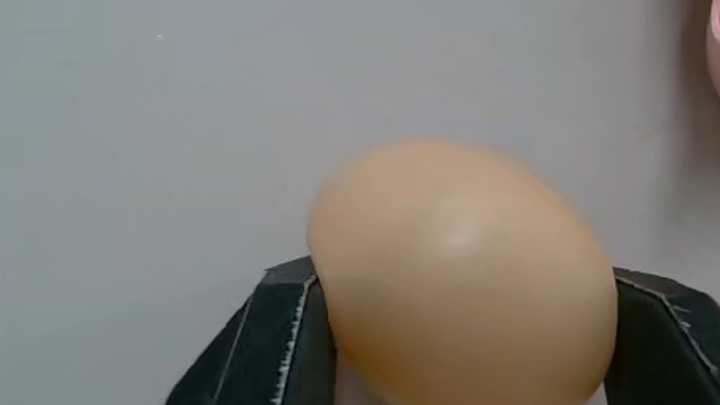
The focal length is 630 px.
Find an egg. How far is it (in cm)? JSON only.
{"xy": [470, 292], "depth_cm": 7.6}
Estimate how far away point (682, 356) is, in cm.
7.0
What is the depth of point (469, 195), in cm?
8.1
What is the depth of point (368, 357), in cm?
8.2
